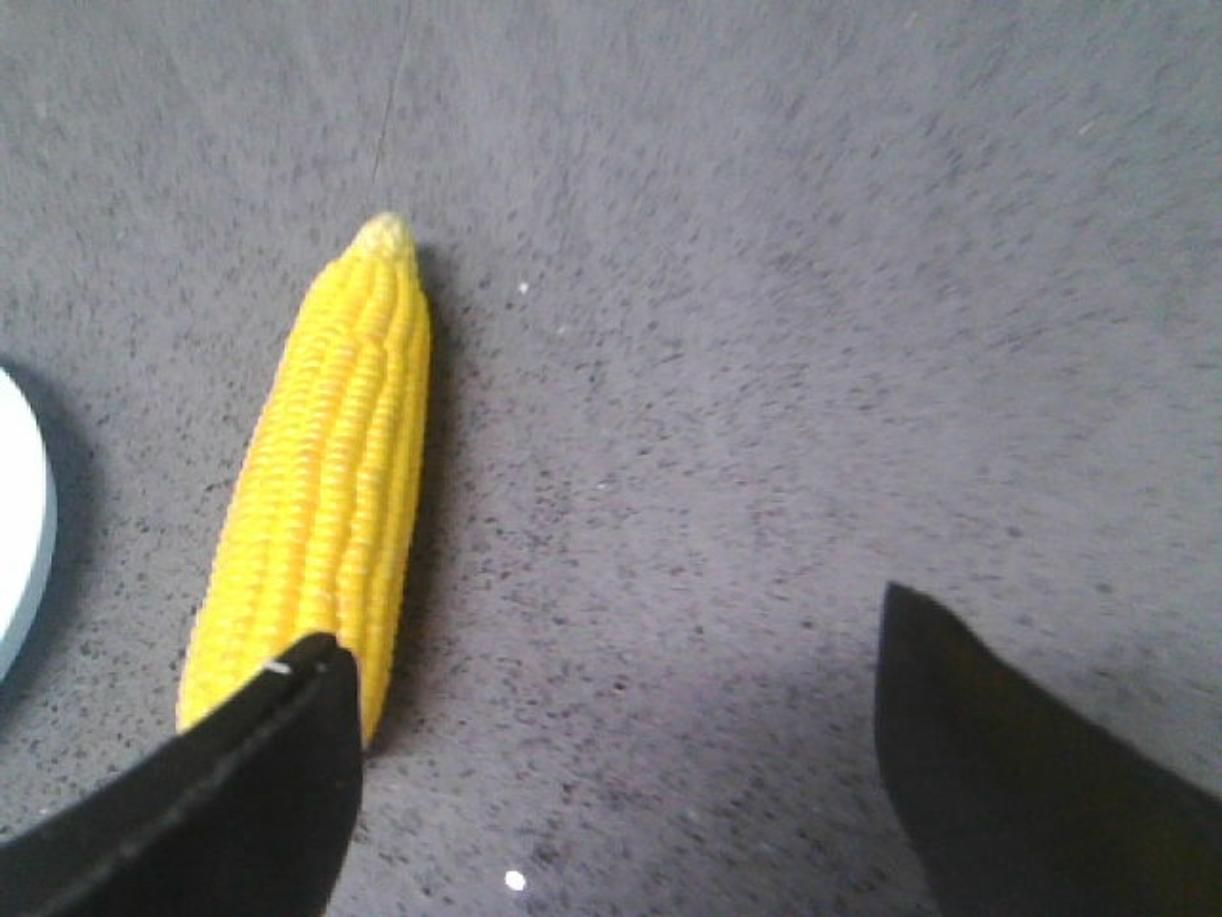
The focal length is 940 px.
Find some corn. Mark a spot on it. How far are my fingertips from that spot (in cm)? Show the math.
Where the fingertips would meet: at (629, 694), depth ≈ 11.7 cm
Corn: at (316, 535), depth ≈ 24.3 cm
Ahead = object depth − fingertip depth = 24.3 − 11.7 = 12.6 cm
Right of the fingertips ≈ -7.8 cm
Down from the fingertips ≈ -0.6 cm
Distance = √(ahead² + right² + down²) = √(12.6² + (-7.8)² + (-0.6)²) = 14.8 cm
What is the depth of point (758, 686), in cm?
26.2
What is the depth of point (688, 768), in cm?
25.2
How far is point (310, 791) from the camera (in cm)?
9.9
